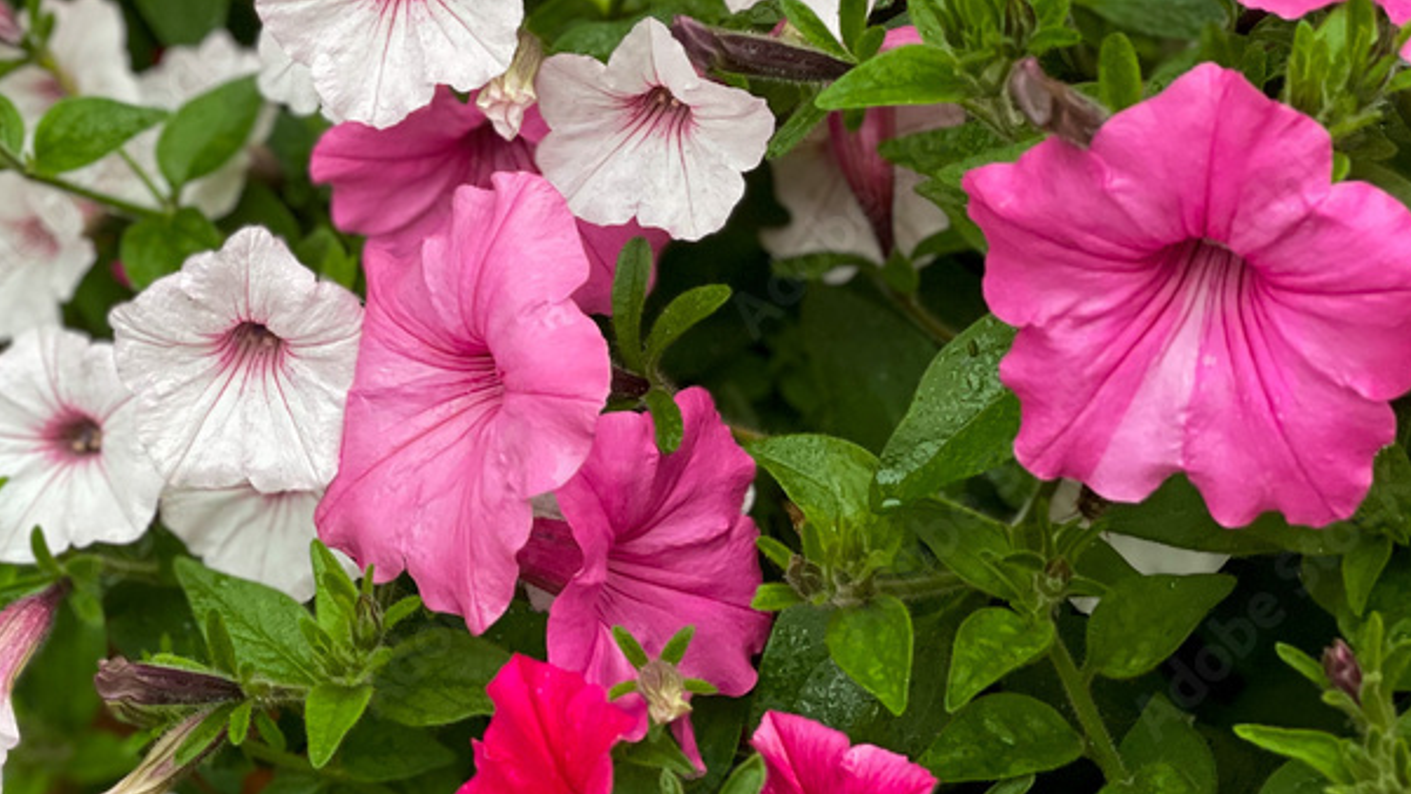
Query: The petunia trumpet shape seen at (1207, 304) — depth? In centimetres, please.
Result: 47.0 centimetres.
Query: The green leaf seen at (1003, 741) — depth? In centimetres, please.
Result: 50.7 centimetres.
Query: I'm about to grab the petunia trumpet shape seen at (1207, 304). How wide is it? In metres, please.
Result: 0.072 metres.
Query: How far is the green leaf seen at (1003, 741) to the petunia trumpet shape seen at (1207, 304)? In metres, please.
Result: 0.083 metres.
